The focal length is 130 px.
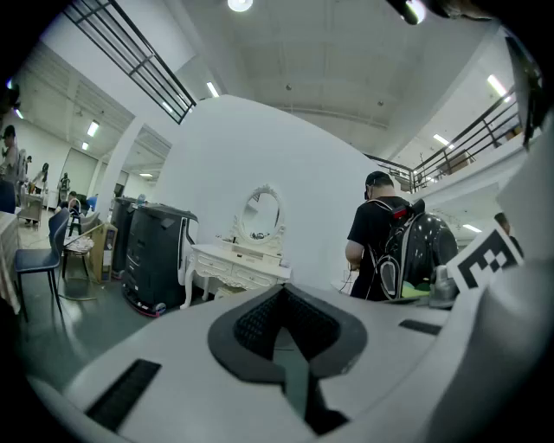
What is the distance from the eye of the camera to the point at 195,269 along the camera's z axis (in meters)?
1.104

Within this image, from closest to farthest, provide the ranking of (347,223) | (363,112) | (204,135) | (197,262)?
(197,262), (347,223), (204,135), (363,112)

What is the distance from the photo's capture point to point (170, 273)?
103.0 cm

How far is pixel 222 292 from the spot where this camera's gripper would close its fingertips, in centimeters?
134.5

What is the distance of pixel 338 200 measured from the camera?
142.6 centimetres

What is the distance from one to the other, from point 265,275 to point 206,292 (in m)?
1.041

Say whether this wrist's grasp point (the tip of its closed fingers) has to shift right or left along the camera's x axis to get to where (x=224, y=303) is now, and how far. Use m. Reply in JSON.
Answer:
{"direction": "left", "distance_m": 0.044}

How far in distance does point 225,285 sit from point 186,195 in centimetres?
142.8

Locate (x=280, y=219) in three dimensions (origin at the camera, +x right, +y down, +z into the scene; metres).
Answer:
(0.016, -0.016, 1.463)

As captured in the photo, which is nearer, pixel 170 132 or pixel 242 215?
pixel 242 215

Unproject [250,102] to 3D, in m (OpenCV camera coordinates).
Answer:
(-0.512, -2.169, 1.882)

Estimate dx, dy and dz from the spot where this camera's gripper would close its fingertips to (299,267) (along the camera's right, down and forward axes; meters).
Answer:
(0.214, 0.457, 1.250)

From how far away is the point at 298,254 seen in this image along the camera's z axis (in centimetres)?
138.4

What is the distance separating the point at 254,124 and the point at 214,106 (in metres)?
1.300

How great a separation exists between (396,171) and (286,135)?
4102 mm

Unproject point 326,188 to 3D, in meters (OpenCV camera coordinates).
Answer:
(0.566, -0.385, 1.463)

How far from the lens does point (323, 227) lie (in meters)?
1.400

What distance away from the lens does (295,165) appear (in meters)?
1.549

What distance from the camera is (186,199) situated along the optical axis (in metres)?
1.691

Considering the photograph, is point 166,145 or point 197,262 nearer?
point 197,262

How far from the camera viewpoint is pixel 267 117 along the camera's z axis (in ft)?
5.744

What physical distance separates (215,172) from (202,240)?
37.83 inches

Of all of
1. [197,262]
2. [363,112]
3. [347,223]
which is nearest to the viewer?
[197,262]

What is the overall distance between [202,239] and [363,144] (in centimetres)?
544.4

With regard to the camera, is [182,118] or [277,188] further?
[182,118]

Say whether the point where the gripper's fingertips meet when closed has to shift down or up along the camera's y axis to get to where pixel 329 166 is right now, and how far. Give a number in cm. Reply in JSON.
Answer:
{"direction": "up", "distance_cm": 73.1}

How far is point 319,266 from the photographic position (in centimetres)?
133.7
